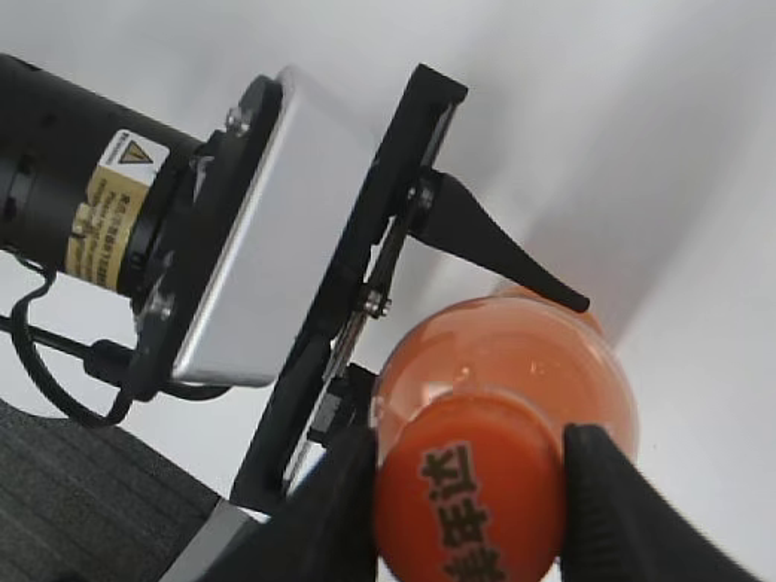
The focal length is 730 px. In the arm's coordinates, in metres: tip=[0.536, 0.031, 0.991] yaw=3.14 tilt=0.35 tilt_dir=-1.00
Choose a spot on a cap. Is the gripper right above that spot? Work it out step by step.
Cap: at (469, 521)
Where the gripper would land: (473, 482)
Offset right in the image ~ 0.003 m
Offset up in the image ~ 0.000 m
Image right, in the arm's axes = (cos(yaw), sin(yaw)) = (cos(3.14), sin(3.14)) = (-1.000, 0.002)
Image up, in the arm's axes = (-sin(yaw), cos(yaw)) = (-0.002, -1.000)
Move = offset right * image right + offset up * image up = 0.003 * (-1.000, 0.002) + 0.000 * (-0.002, -1.000) = (-0.003, 0.000) m
Goal = tip + move = (0.536, 0.031) + (-0.003, 0.000) = (0.533, 0.031) m
Distance to move = sqrt((-0.003)**2 + 0.000**2) = 0.003 m
Lined up (within 0.02 m)? 0.003 < 0.02, so yes
